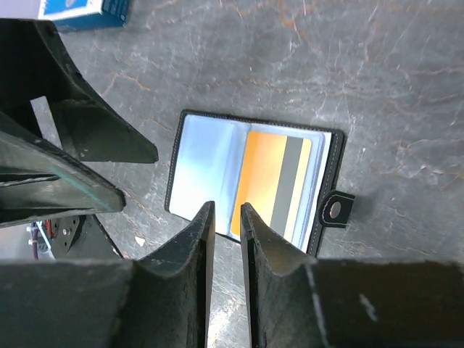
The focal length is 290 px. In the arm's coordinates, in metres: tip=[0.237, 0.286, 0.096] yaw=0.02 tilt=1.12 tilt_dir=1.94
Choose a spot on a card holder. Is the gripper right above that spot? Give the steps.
Card holder: at (230, 161)
Where the gripper would land: (284, 208)
Error right in the picture ≈ -0.045 m
Error up in the picture ≈ 0.039 m
Picture right, in the arm's axes = (cos(yaw), sin(yaw)) = (cos(0.02), sin(0.02)) = (1.000, 0.020)
Picture up, in the arm's axes = (-sin(yaw), cos(yaw)) = (-0.020, 1.000)
Move = error right × picture right + error up × picture up = -0.045 × (1.000, 0.020) + 0.039 × (-0.020, 1.000) = (-0.046, 0.038) m
Goal = tip + move = (0.237, 0.286) + (-0.046, 0.038) = (0.191, 0.324) m
Length of the move = √((-0.046)² + 0.038²) = 0.060 m
Lined up (within 0.02 m)? 0.060 ≥ 0.02, so no
